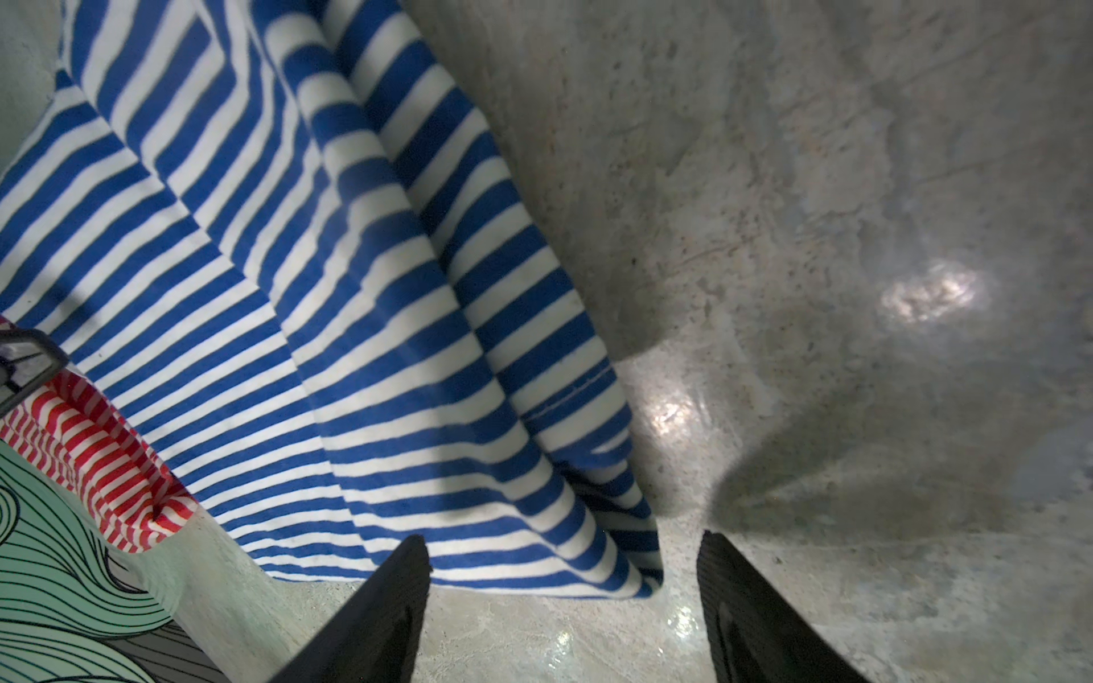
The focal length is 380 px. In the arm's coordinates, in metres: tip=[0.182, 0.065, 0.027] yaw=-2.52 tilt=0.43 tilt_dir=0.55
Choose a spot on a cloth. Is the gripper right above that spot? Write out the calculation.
Cloth: pixel (278, 257)
Spot straight below the gripper: (556, 555)
Gap right in the picture ~ -0.075 m
Gap up in the picture ~ 0.061 m
Picture right, in the arm's axes = (cos(yaw), sin(yaw)) = (cos(-2.52), sin(-2.52)) = (-0.813, -0.582)
Picture up, in the arm's axes = (-sin(yaw), cos(yaw)) = (0.582, -0.813)
Move = gap right * picture right + gap up * picture up = -0.075 * (-0.813, -0.582) + 0.061 * (0.582, -0.813) = (0.096, -0.006) m
Goal = tip + move = (0.182, 0.065) + (0.096, -0.006) = (0.278, 0.059) m
Distance to move = sqrt(0.096**2 + (-0.006)**2) = 0.096 m
Lined up (within 0.02 m)? 0.096 >= 0.02, so no
